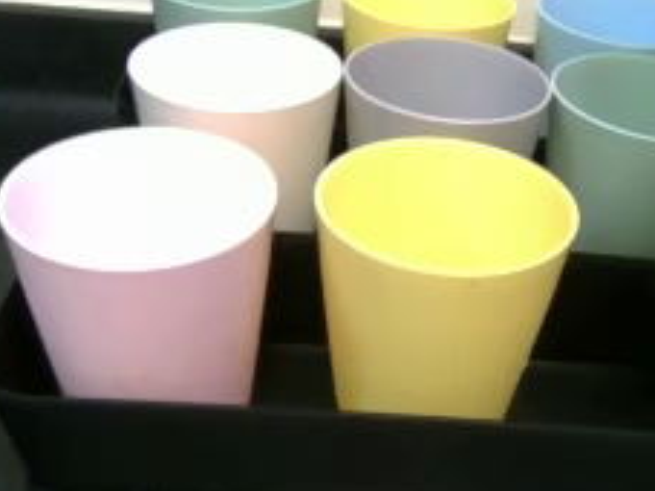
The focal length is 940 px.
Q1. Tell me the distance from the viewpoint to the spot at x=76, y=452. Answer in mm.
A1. 277 mm.

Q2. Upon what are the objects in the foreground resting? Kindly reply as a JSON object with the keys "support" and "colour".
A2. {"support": "tray-like holder", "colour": "black"}

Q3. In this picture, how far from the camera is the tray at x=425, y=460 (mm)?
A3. 269 mm.

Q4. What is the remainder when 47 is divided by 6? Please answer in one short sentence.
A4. The remainder is 5.

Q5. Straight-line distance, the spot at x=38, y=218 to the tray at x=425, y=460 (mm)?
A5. 133 mm.

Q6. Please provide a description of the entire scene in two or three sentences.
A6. Several open, tapered cups in pastel colours, including pink, yellow, white, grey, green and blue, stand upright in rows. They are set in and around a black holder with a raised front edge. The image is slightly blurred, and the cups at the back are only partly in view.

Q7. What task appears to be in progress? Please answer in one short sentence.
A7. The task may involve picking or arranging cups, although no action is visible.

